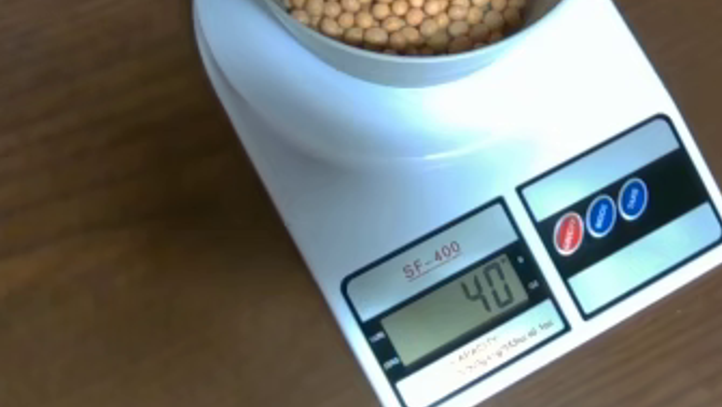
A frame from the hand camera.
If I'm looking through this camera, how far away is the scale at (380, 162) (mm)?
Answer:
I'd estimate 246mm.
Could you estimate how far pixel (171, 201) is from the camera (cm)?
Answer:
Depth: 27.8cm.
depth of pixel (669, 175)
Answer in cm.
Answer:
Estimated at 25.9cm.
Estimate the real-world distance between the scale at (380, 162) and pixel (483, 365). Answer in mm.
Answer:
Just about 80mm.
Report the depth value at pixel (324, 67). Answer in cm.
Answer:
Around 24.6cm.
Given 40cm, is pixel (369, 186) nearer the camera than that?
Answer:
Yes
